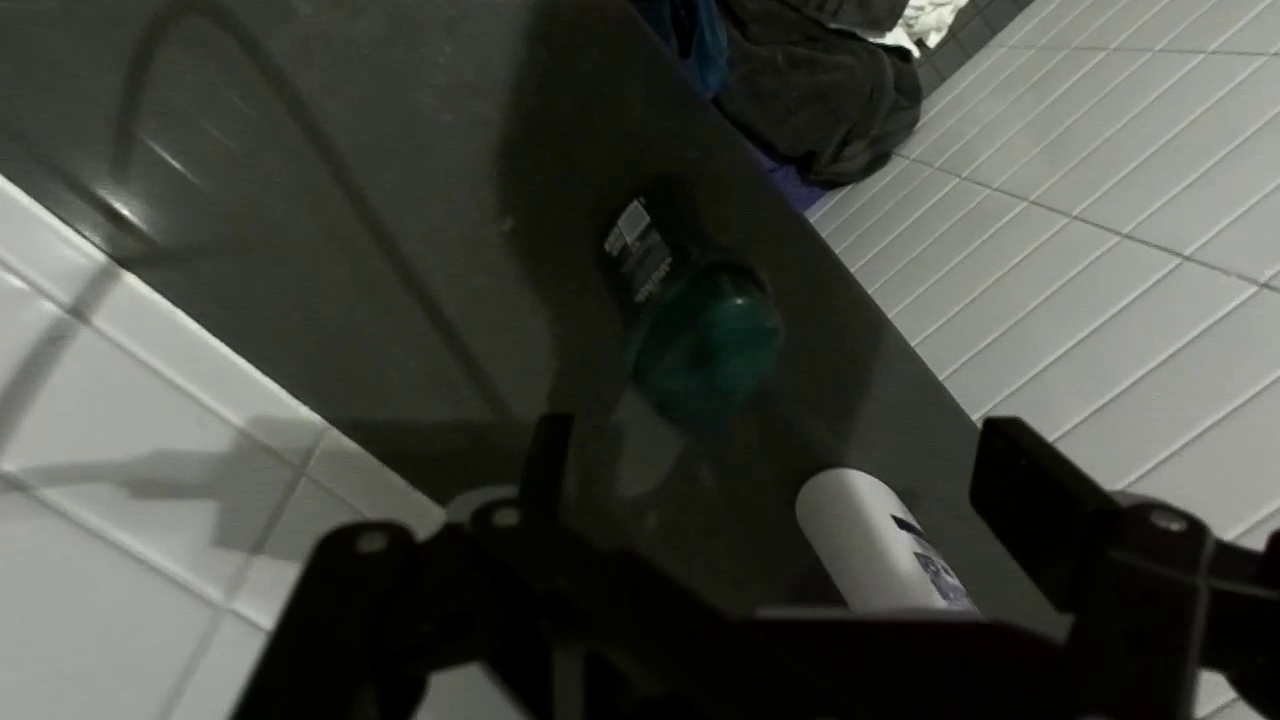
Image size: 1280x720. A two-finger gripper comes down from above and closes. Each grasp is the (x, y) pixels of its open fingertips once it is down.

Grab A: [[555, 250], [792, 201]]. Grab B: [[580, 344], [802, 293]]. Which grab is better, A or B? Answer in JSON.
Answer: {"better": "B", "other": "misses"}

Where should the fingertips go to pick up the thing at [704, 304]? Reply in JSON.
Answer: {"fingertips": [[601, 434], [793, 187]]}

